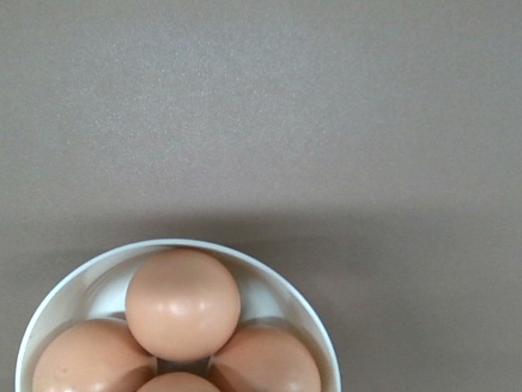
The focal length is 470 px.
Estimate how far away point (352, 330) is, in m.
0.210
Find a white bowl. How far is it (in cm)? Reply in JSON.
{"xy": [91, 291], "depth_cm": 19.1}
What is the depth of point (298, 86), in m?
0.190
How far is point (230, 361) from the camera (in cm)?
17.1
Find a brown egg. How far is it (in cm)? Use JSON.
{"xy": [182, 299], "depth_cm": 15.6}
